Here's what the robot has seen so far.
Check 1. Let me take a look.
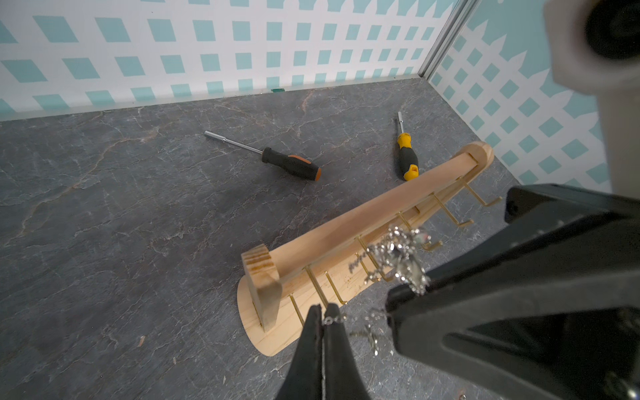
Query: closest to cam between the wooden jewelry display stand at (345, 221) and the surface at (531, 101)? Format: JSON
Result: {"estimate": "wooden jewelry display stand at (345, 221)"}
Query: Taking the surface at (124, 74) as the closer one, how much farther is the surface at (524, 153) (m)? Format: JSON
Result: {"estimate_m": 0.184}
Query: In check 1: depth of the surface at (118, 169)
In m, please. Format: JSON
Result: {"estimate_m": 0.309}
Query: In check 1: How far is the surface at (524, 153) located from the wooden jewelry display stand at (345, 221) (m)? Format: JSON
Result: {"estimate_m": 0.634}
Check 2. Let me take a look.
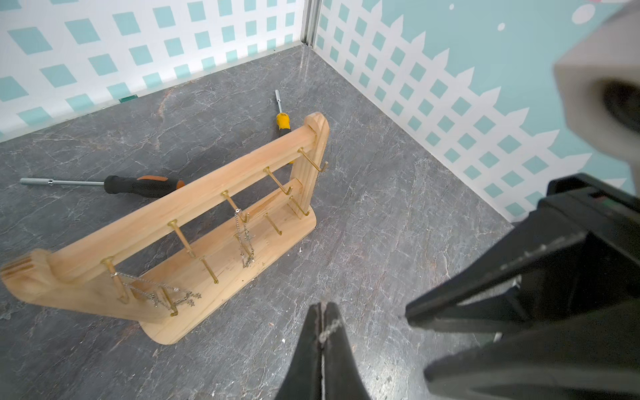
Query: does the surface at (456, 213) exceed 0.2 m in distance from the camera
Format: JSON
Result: {"estimate": true}
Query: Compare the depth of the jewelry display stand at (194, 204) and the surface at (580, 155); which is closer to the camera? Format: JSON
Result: {"estimate": "jewelry display stand at (194, 204)"}
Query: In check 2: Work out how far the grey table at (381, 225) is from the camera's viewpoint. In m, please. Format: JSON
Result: {"estimate_m": 0.407}
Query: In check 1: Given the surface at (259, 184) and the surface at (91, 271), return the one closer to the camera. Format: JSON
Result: {"estimate": "surface at (91, 271)"}
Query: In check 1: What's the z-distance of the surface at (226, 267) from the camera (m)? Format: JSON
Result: {"estimate_m": 0.282}
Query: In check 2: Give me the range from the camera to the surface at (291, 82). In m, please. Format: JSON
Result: {"estimate_m": 0.542}
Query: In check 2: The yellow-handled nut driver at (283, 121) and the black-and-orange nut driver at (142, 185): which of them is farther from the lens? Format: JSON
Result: {"estimate": "yellow-handled nut driver"}
